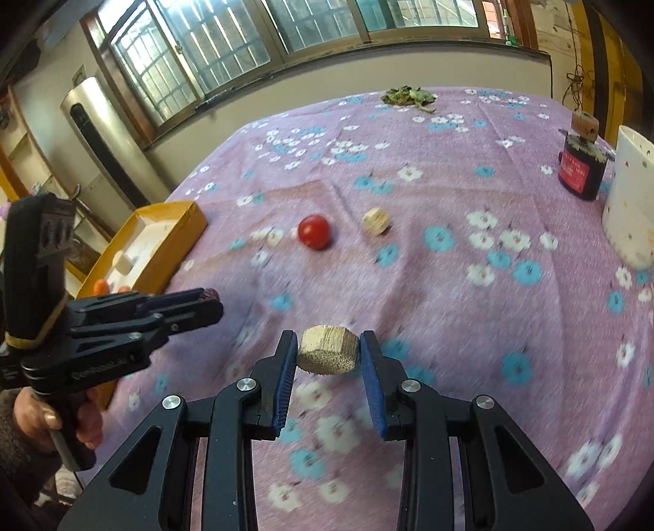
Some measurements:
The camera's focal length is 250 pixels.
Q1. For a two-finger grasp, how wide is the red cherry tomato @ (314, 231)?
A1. 3.0 cm.

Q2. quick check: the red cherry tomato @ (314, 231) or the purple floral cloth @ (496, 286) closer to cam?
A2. The purple floral cloth.

